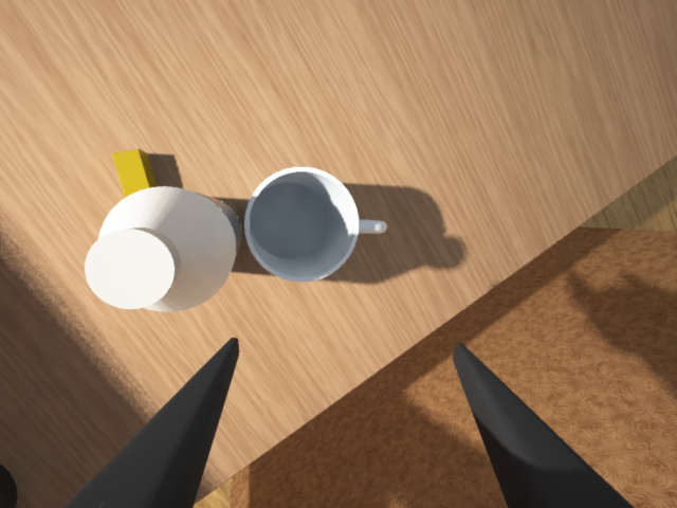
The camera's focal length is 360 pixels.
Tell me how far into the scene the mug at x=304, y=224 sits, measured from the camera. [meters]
0.355 m.
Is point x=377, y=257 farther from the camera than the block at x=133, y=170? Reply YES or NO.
YES.
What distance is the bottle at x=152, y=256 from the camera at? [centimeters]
13.5 cm.
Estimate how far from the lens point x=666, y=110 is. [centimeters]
44.6 cm.
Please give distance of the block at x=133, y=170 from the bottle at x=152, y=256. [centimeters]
20.2 cm.
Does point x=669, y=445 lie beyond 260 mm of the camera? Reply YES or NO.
YES.
